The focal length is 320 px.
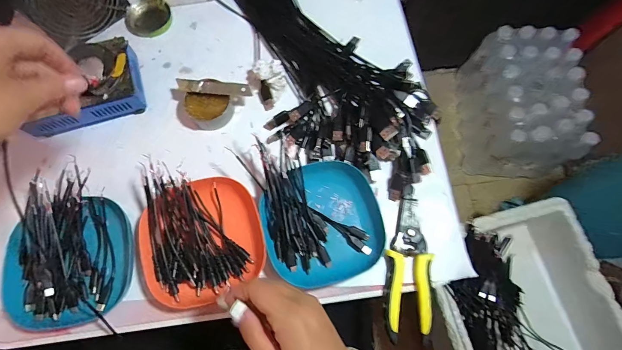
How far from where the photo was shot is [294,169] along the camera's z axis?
0.39 meters

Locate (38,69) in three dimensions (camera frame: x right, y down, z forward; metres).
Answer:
(-0.229, -0.088, 0.258)

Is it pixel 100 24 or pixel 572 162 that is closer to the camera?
pixel 100 24

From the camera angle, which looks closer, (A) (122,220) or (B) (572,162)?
(A) (122,220)

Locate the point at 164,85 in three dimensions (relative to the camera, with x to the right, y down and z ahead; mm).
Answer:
(-213, -128, 451)

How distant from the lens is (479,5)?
822mm

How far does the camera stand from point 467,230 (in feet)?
1.80

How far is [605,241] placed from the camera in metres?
0.60

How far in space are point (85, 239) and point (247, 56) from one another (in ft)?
1.07

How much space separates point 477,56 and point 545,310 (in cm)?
65.7

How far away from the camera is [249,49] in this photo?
474mm

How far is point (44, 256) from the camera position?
0.35m

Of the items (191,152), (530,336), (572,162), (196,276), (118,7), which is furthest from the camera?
(572,162)

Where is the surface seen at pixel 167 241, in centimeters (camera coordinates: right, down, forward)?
(-17.1, 7.8, 36.6)

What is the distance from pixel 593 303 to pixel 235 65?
0.73m

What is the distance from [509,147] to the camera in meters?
0.80

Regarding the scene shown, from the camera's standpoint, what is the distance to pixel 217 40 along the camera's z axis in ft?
1.57

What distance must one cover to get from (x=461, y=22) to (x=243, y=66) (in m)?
0.66

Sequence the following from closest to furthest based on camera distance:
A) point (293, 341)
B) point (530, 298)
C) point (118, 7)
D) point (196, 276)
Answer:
point (293, 341)
point (196, 276)
point (118, 7)
point (530, 298)

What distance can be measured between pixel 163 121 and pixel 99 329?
0.885 ft

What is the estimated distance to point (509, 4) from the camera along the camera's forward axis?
81.7 cm

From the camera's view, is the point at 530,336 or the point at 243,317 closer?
the point at 243,317

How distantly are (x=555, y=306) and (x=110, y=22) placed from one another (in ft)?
3.02
